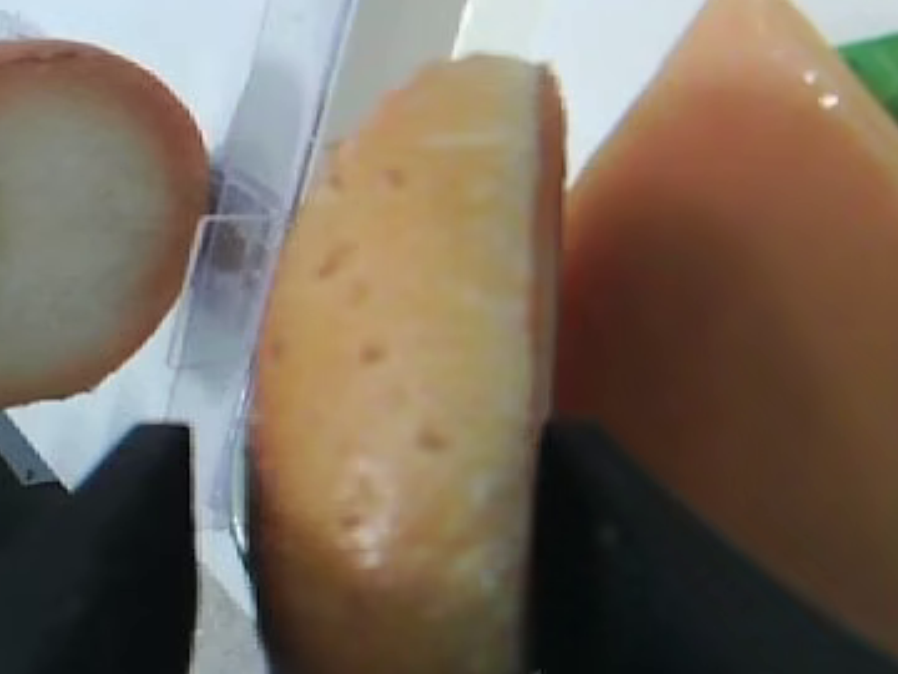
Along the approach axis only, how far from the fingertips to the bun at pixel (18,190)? The bun at pixel (18,190): 15.9 cm.
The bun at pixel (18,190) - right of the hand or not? no
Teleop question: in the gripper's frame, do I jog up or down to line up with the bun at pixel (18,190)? Shift down.
